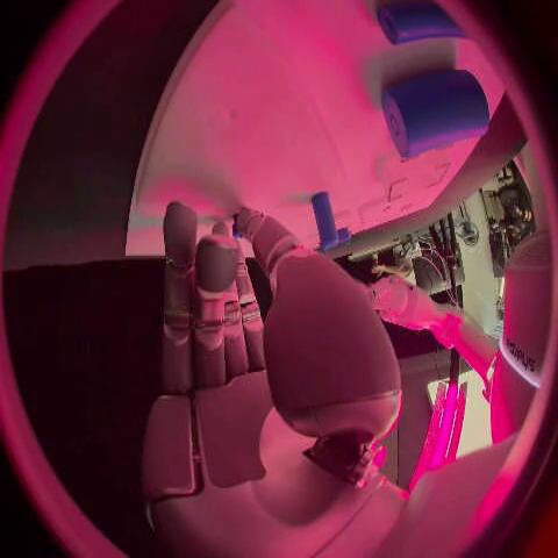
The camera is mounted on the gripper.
the small blue peg near [324, 220] depth estimate (inches): 4.8
camera range to the surface at [286, 177] (inches): 4.4
camera depth of the surface at [217, 167] (inches): 3.3
sensor-to-surface at [321, 199] distance (inches): 4.8
